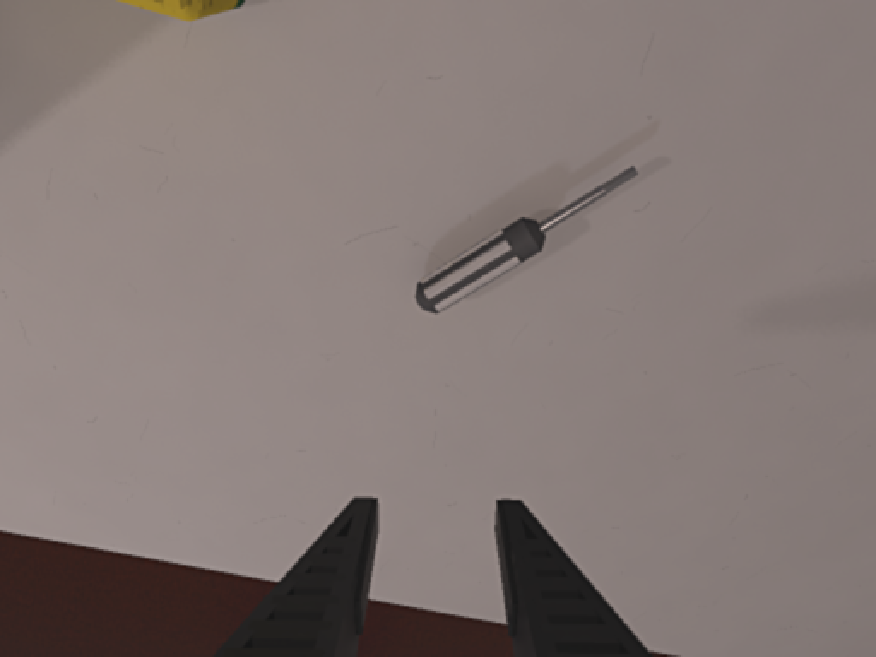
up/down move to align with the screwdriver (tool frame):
up 2 inches
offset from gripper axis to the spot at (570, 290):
right 2 inches, up 1 inch
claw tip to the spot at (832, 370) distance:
7 inches
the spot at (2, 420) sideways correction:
left 7 inches
